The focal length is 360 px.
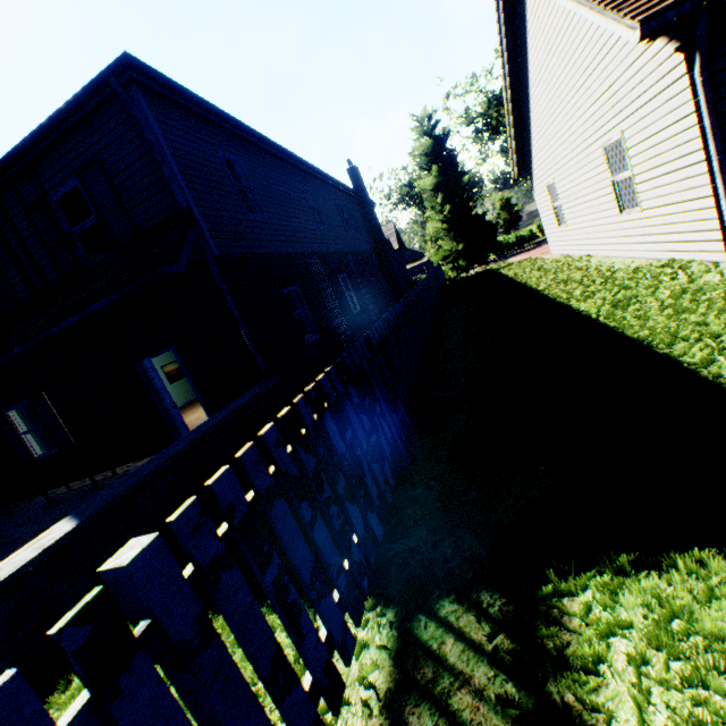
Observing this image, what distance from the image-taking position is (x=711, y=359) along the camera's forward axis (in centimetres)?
313

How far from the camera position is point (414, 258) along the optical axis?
60.9 meters

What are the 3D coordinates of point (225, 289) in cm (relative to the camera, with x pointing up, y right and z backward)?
(146, -275, -725)

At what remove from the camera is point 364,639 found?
207cm

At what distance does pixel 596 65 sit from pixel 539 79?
11.6 feet

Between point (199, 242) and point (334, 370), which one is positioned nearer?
point (334, 370)

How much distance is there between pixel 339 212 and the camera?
1717cm

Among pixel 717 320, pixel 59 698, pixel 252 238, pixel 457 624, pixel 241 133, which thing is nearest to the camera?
pixel 457 624

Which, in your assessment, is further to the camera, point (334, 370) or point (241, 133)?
point (241, 133)

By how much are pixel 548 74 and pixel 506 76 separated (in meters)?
2.44

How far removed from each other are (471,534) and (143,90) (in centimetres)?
911

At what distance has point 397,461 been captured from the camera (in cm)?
353

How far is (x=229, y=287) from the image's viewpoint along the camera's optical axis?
7352mm

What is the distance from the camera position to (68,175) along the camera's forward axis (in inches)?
293

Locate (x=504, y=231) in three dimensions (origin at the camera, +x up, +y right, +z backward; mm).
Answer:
(16468, 17751, -45625)

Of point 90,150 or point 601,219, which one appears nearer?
point 90,150

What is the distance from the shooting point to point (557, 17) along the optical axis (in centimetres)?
771

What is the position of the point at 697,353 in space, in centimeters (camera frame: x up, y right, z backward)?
(9, 306, -333)

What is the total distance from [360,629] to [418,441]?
86.4 inches

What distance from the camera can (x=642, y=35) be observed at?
4570 mm

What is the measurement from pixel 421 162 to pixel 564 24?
88.5 feet

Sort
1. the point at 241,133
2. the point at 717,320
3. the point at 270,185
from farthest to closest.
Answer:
the point at 270,185 → the point at 241,133 → the point at 717,320

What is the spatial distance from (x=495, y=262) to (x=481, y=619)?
143ft
